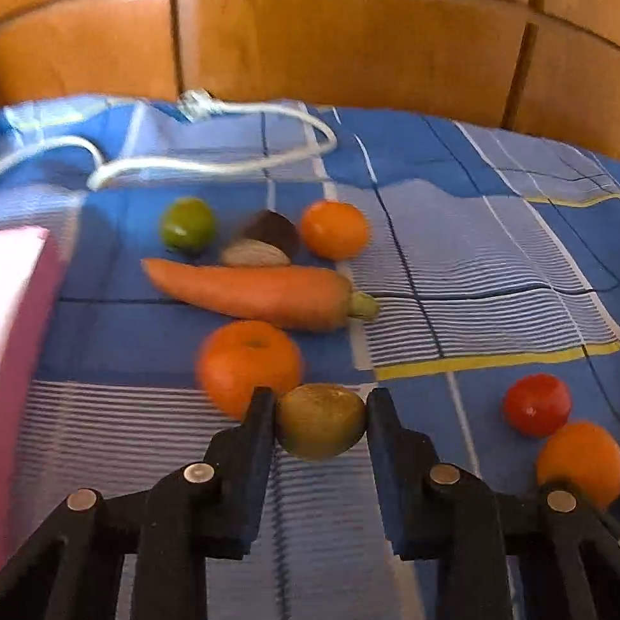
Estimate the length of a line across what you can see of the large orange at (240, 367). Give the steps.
Physical size ≈ 3.8 cm
Edge pixels: (203, 389), (290, 339)
Size in pixels = √((290 - 203)² + (389 - 339)²) = 100 px
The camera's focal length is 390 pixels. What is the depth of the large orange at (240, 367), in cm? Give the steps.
Depth = focal length · physical size / size in pixels = 390 · 3.8 / 100 = 14.8 cm
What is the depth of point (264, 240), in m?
0.188
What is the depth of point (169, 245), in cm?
20.8
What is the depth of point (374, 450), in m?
0.099
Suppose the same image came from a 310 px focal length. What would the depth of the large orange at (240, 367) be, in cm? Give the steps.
Depth = focal length · physical size / size in pixels = 310 · 3.8 / 100 = 11.8 cm
